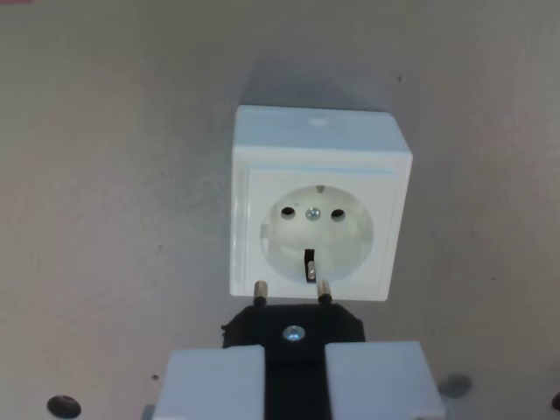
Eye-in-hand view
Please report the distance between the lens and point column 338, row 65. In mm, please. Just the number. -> 208
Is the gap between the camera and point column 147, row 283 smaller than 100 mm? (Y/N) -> N.
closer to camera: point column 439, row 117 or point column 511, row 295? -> point column 439, row 117
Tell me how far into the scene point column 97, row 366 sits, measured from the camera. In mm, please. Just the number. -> 275
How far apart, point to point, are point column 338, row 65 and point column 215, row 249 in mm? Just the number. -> 99
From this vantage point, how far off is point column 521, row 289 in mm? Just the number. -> 258
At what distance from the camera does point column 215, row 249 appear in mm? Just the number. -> 245
